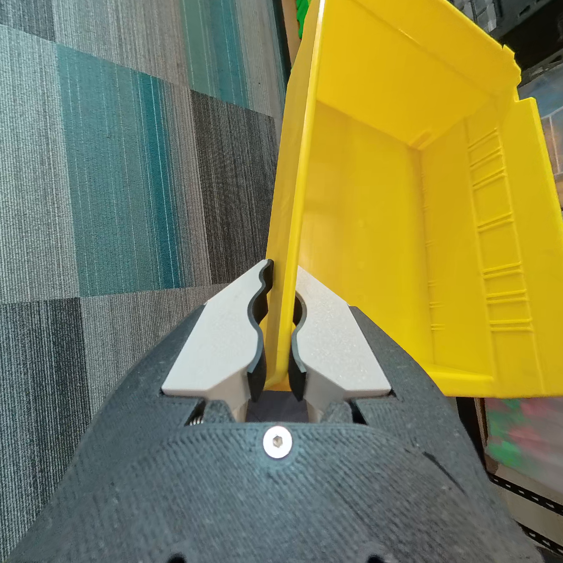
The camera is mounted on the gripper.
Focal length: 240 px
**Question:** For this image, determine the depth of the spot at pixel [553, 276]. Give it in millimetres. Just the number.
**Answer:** 173

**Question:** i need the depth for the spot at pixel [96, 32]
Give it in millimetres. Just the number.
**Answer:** 919

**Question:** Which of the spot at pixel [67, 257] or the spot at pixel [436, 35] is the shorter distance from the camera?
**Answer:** spot at pixel [436, 35]

